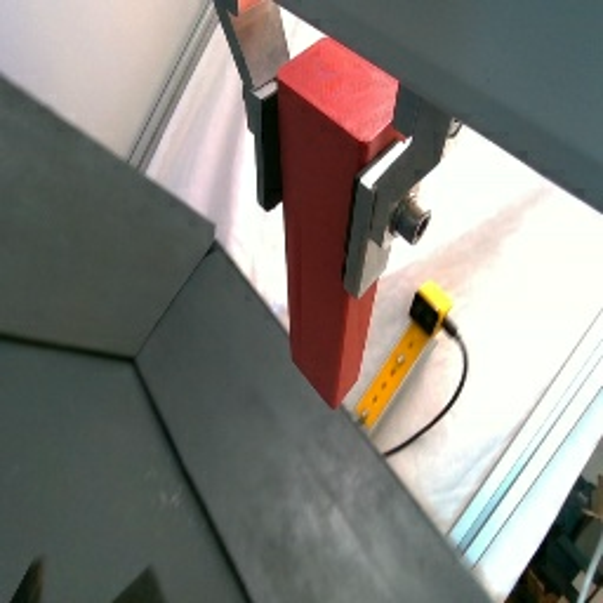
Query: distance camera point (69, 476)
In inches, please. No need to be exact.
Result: 13 inches
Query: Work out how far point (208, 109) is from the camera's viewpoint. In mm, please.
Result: 876 millimeters
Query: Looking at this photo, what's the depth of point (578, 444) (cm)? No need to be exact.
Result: 44 centimeters
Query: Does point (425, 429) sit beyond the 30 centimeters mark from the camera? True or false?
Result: true
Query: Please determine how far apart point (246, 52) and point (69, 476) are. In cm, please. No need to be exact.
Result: 34 centimeters
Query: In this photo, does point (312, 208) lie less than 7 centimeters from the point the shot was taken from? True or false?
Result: false
